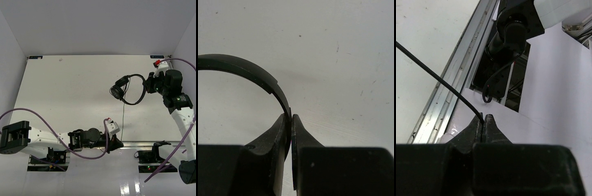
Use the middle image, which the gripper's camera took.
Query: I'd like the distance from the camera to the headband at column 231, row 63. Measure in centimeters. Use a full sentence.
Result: The headband at column 231, row 63 sits 10.7 cm from the camera.
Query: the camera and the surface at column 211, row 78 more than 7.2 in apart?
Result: Yes.
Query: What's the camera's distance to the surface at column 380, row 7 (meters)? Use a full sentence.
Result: From the viewpoint of this photo, the surface at column 380, row 7 is 0.445 m away.
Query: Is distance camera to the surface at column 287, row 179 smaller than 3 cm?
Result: No.
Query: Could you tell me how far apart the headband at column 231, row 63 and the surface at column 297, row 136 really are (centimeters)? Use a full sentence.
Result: The direct distance between the headband at column 231, row 63 and the surface at column 297, row 136 works out to 6.5 cm.
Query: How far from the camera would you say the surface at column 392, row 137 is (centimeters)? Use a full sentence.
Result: Along the camera's viewing axis, the surface at column 392, row 137 is 35.8 cm out.
